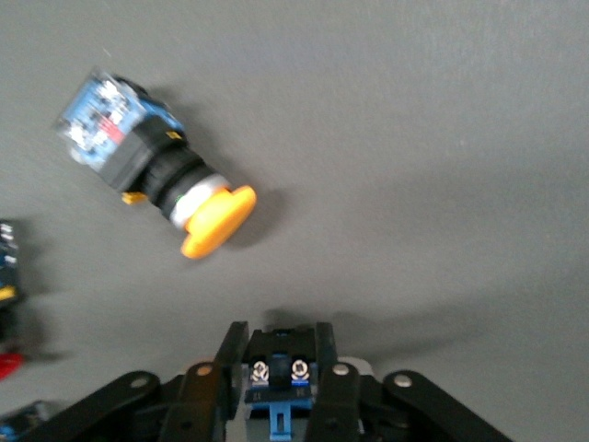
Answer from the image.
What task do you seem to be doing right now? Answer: I seem to be picking up or moving electrical push-button parts on a flat surface.
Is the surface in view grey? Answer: Yes, the surface is grey.
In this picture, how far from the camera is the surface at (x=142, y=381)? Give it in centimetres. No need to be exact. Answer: It's roughly 11 centimeters from the lens.
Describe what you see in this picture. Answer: A black gripper holds a small black and blue part with two metal screws over a plain grey surface, where a push-button switch with a yellow head and a blue body lies, with part of a red-headed one at the left edge.
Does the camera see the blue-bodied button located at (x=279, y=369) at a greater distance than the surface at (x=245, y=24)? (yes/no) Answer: No.
